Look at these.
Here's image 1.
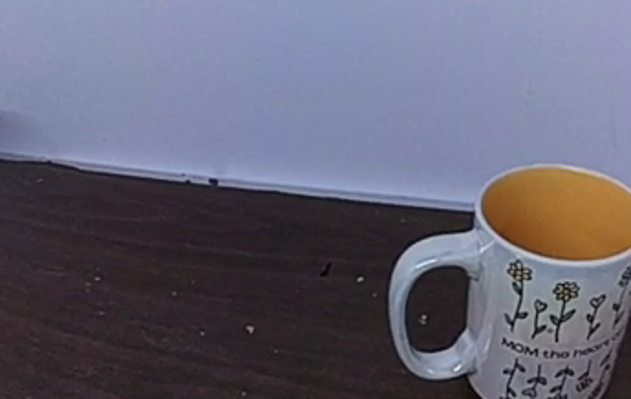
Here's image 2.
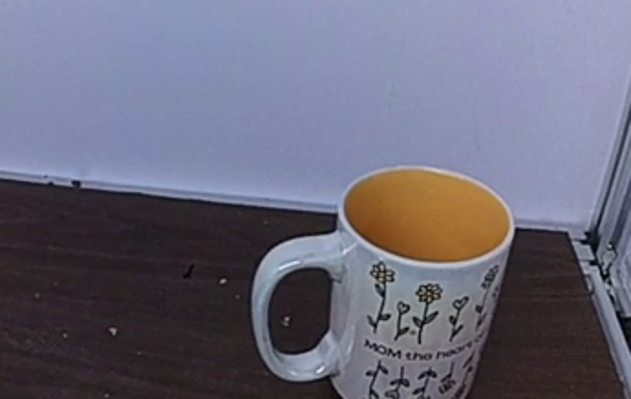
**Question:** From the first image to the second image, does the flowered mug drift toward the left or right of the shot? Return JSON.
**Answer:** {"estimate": "left"}

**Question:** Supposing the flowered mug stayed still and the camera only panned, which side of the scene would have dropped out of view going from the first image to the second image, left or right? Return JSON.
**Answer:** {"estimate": "left"}

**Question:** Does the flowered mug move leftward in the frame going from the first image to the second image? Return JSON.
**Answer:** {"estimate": "yes"}

